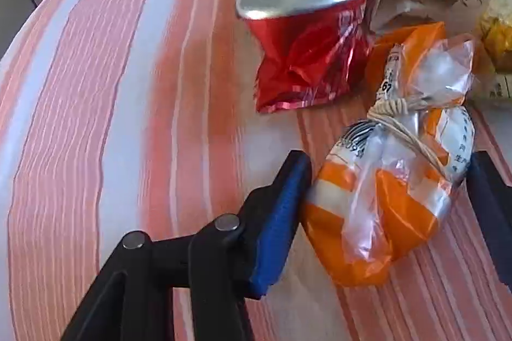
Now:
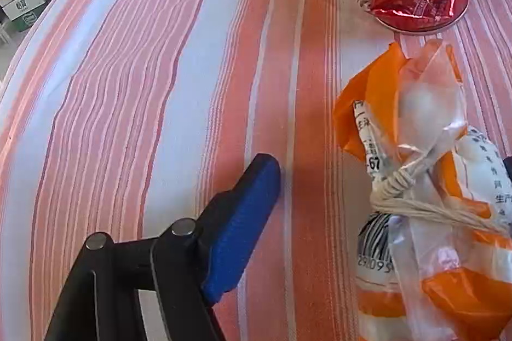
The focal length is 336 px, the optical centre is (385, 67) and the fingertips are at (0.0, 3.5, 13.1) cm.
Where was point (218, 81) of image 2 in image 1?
[140, 182]
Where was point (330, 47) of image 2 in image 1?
[236, 138]
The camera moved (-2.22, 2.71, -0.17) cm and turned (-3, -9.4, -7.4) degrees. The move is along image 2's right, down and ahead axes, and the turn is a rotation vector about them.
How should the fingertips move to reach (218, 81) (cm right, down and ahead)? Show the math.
Match in image 1: (140, 182)
Lens distortion: too large to triangulate
Depth ≈ 14.1 cm
Right of the camera ≈ -7.7 cm
Down from the camera ≈ 0.6 cm
Offset = (right, down, depth) - fingertips = (-7.7, 0.6, 14.1) - (0.0, 3.5, 13.1) = (-7.7, -2.9, 1.0) cm
Between the fingers? no
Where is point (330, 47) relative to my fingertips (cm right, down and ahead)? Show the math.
Match in image 1: (236, 138)
Lens distortion: too large to triangulate
Depth ≈ 15.3 cm
Right of the camera = (x - centre x) · depth / focal length = (330 - 385) · 15.3 / 336 = -2.5 cm
Down from the camera = (y - centre y) · depth / focal length = (47 - 67) · 15.3 / 336 = -0.9 cm
Offset = (right, down, depth) - fingertips = (-2.5, -0.9, 15.3) - (0.0, 3.5, 13.1) = (-2.5, -4.4, 2.2) cm
Between the fingers? no
